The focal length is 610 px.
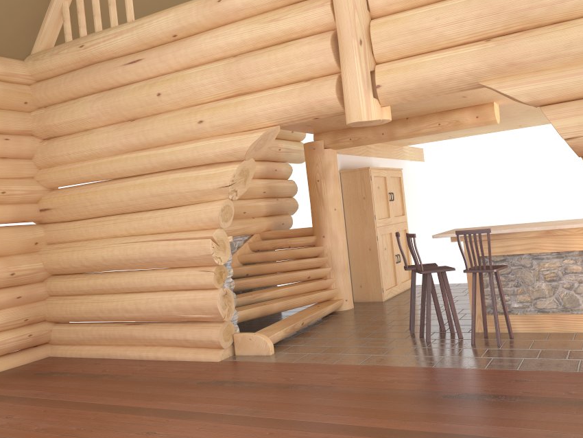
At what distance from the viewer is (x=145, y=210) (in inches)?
324

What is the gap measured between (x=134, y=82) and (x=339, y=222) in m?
4.19

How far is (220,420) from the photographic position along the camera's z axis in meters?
5.24

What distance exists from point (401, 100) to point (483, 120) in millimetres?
3250

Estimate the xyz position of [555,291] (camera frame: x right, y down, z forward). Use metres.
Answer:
(3.12, 0.85, 7.26)

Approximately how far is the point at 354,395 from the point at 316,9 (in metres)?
4.07

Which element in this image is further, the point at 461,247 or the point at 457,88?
the point at 461,247

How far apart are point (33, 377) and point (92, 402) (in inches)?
74.9

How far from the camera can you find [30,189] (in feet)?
28.8

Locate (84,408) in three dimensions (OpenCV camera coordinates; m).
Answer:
(-2.07, 1.89, 6.04)

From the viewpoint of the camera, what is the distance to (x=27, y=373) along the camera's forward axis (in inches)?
310

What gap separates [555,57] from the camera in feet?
18.2

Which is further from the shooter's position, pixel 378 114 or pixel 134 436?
pixel 378 114

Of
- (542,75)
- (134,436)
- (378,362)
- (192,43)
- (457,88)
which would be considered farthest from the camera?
(192,43)

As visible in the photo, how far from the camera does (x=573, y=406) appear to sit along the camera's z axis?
15.6 feet

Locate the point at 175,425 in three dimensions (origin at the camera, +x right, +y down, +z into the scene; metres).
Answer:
(-1.00, 1.78, 5.23)

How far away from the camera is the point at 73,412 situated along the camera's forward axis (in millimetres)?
5931

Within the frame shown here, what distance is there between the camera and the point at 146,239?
7958 millimetres

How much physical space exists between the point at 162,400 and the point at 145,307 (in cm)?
217

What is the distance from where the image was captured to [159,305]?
7.87m

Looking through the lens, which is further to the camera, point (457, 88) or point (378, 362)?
point (378, 362)

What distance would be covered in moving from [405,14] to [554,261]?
3.39 metres

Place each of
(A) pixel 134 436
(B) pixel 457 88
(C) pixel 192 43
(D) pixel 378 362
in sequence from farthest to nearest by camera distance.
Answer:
(C) pixel 192 43, (D) pixel 378 362, (B) pixel 457 88, (A) pixel 134 436
